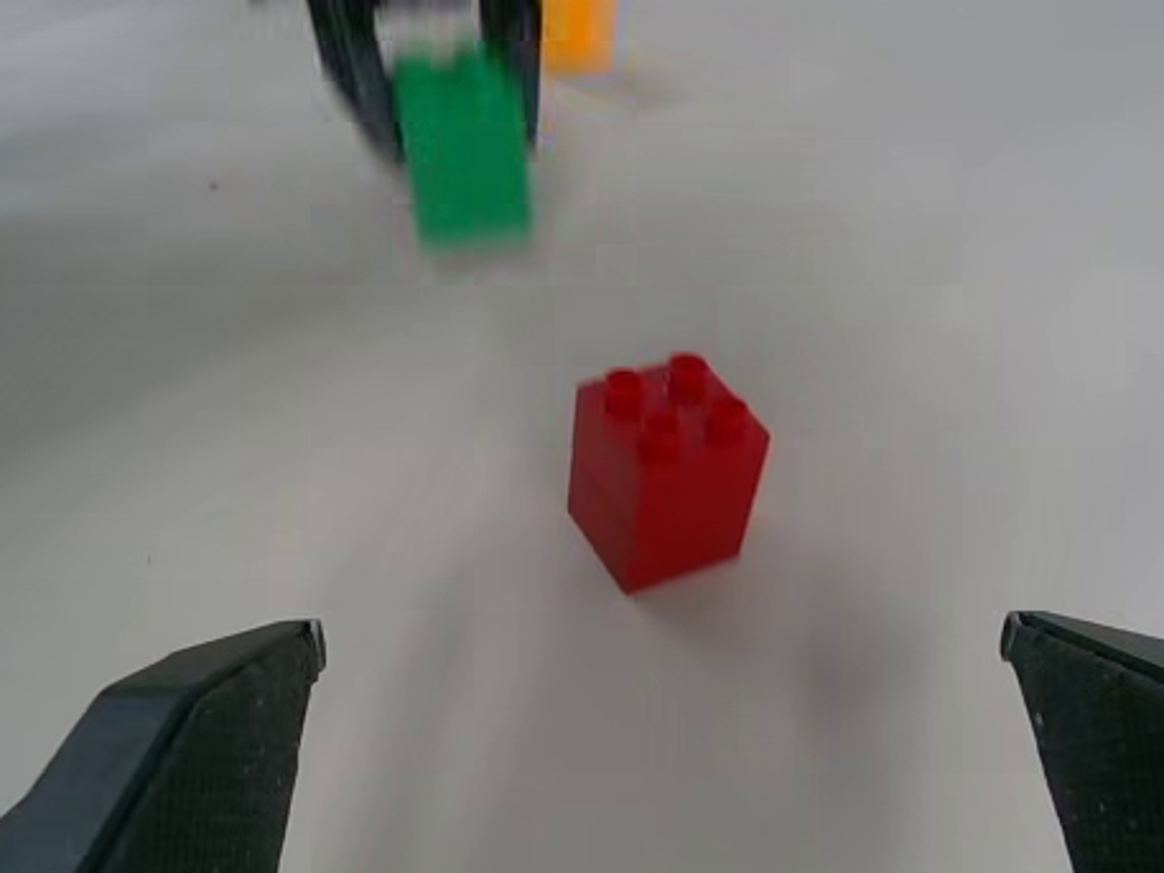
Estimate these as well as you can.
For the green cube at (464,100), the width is 1 inch.
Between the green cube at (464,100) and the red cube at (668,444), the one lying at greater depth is the green cube.
